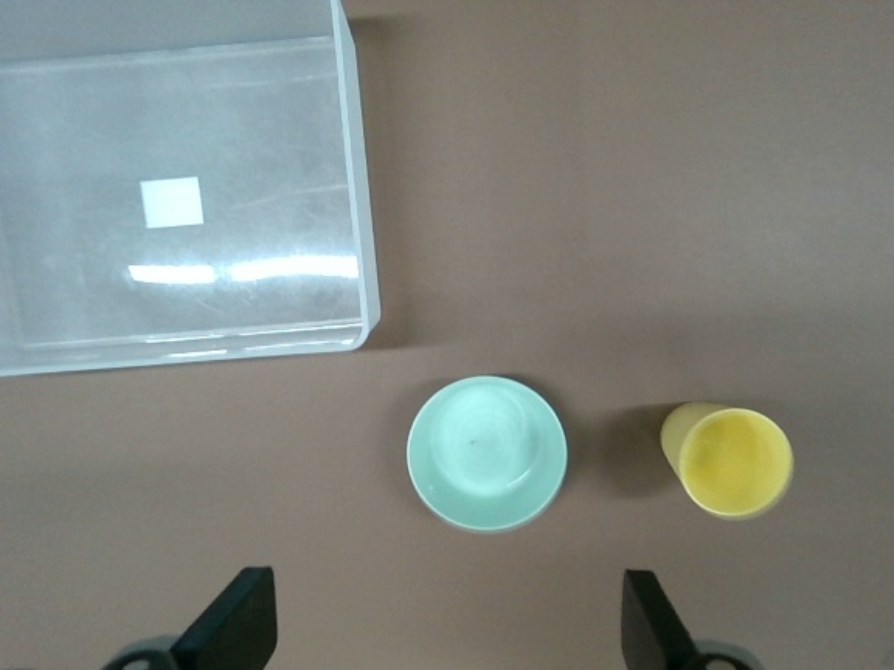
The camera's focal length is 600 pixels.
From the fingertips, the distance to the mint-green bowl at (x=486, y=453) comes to 32.8 centimeters.
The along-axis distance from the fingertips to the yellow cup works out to 29.9 centimeters.
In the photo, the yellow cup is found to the right of the gripper.
